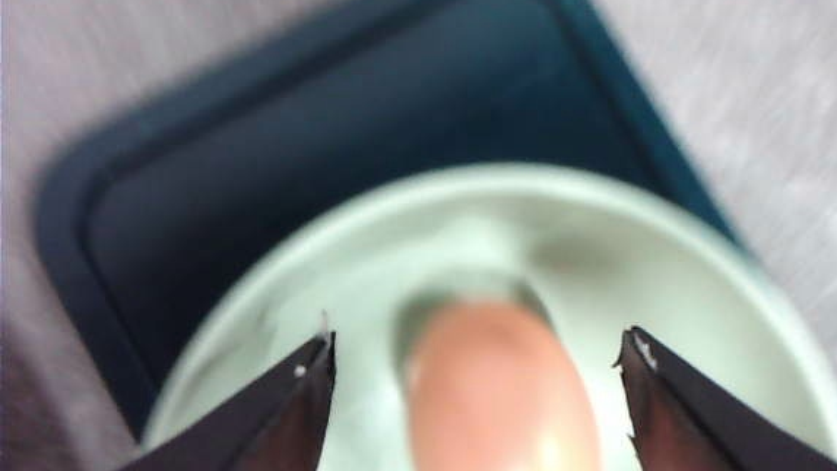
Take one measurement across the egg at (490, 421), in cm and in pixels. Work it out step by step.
Real size ≈ 4.3 cm
Opposite edges: (408, 421), (593, 421)
Apparent size = 593 − 408 = 185 px
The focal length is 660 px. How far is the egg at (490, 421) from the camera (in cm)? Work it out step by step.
Depth = focal length × real size / apparent size = 660 × 4.3 / 185 = 15.3 cm
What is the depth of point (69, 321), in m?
0.175
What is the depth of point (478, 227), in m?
0.149
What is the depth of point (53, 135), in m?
0.182
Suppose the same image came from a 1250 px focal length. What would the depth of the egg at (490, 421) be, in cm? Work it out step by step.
Depth = focal length × real size / apparent size = 1250 × 4.3 / 185 = 29.1 cm
